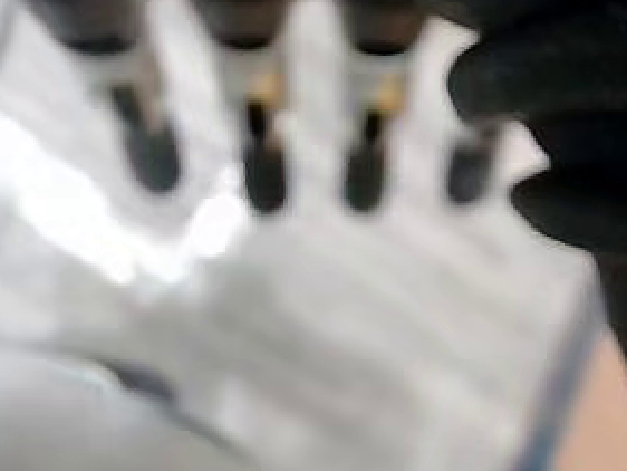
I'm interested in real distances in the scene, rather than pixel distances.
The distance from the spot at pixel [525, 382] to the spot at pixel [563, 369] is 0.041 m.
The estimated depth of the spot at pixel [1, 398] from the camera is 0.135 m.
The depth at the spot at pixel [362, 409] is 0.644 m.
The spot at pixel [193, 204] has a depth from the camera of 0.625 m.
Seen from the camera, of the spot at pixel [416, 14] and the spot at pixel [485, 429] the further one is the spot at pixel [485, 429].
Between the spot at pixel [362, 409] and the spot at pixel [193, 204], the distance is 0.254 m.
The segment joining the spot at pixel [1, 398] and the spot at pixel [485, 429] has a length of 0.636 m.
